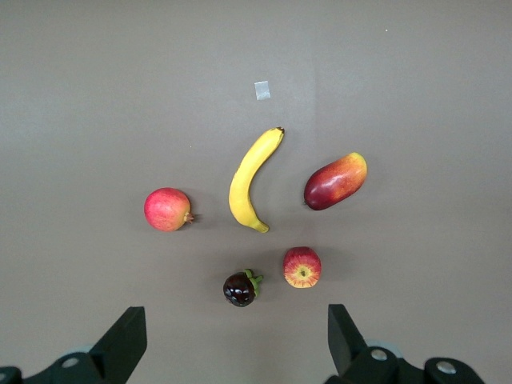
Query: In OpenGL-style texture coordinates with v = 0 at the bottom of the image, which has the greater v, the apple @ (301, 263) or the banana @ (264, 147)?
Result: the banana
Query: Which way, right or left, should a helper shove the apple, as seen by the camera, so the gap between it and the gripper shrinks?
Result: left
